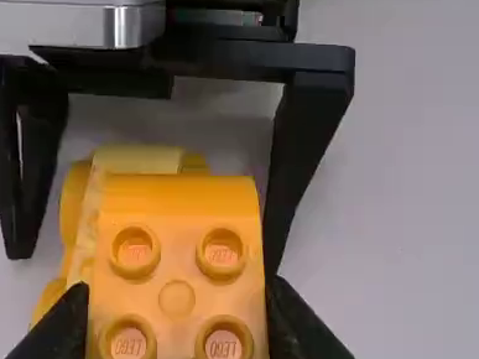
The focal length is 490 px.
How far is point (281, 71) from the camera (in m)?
0.156
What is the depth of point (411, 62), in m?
0.237
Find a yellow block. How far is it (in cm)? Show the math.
Location: (178, 329)
Edge pixels: (90, 296), (264, 296)
Span in the image = 264 - 90 = 174 px
True span ≈ 3.1 cm
Distance from the camera = focal length · true span / span in the image = 490 · 3.1 / 174 = 8.7 cm
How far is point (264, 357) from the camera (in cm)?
8.0
